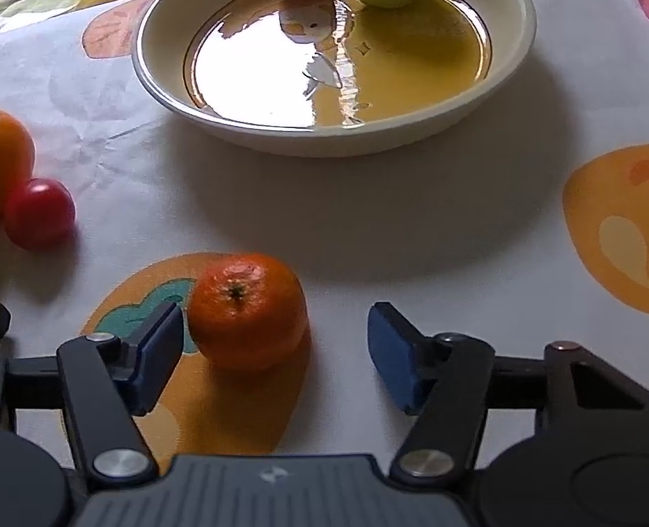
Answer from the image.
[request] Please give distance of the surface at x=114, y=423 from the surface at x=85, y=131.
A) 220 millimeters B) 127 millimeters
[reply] A) 220 millimeters
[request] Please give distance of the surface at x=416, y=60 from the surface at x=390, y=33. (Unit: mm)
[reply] 26 millimeters
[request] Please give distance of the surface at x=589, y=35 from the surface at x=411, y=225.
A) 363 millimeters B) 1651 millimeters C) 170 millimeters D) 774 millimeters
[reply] C) 170 millimeters
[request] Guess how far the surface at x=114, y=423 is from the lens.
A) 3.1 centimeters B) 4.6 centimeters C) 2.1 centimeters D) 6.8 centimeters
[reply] D) 6.8 centimeters
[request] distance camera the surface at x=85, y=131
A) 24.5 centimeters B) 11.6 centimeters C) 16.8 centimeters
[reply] A) 24.5 centimeters
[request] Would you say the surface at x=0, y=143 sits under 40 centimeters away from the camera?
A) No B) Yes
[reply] B) Yes
